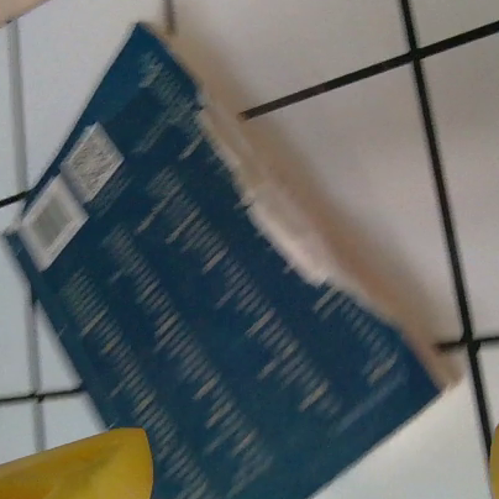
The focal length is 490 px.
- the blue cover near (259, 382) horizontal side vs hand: left
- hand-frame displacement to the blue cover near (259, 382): 1.9 cm left, 4.1 cm down, 7.1 cm forward
